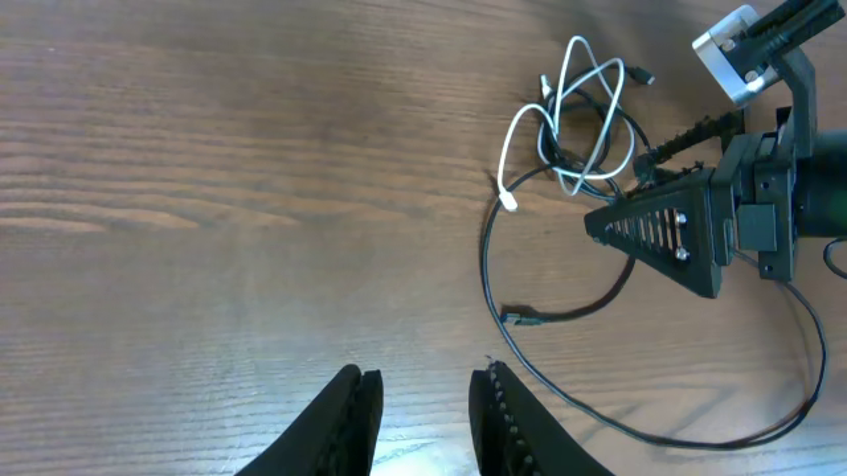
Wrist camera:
> The small plug at (x=642, y=77) would linger in the frame longest under a pan in which direction, left or right?
a) left b) right
b) right
> Moving a pointer rightward across the image, is the small plug at (x=642, y=77) reached after the white plug at (x=507, y=198)?
a) no b) yes
b) yes
